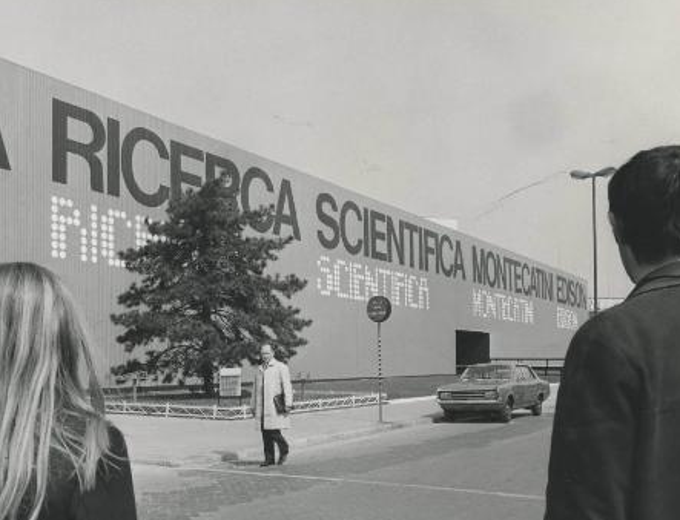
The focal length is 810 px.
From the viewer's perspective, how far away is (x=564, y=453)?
182 centimetres

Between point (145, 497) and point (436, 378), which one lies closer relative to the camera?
point (145, 497)

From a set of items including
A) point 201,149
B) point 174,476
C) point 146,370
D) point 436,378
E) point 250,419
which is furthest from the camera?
point 436,378

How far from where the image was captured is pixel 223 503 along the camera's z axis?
30.7ft

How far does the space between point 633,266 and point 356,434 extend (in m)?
16.7

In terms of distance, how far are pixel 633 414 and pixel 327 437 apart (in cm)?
1581

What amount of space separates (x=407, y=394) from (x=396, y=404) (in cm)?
458

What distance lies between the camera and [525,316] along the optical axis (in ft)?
231

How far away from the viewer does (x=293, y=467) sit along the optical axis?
12.9 m

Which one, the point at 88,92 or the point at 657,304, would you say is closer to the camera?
the point at 657,304

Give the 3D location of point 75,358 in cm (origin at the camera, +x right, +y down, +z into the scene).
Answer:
(-65, 24, 197)

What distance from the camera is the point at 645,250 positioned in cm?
199

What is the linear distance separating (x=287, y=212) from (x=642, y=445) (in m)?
36.2

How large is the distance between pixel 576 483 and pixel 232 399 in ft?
70.5

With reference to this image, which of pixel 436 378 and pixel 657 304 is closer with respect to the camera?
pixel 657 304

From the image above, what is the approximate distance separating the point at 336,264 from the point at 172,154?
12.7 meters

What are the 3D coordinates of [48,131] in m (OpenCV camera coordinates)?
(-9.22, -4.08, 25.40)

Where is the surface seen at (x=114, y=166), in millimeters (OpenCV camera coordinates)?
(-7774, -3224, 27717)

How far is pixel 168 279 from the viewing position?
24.2 meters

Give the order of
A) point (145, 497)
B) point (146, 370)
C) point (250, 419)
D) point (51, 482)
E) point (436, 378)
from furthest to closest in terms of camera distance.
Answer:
point (436, 378), point (146, 370), point (250, 419), point (145, 497), point (51, 482)

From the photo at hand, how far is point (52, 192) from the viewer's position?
2509cm

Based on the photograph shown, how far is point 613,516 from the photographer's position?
1.74m

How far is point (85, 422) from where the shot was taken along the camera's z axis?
1.92 metres
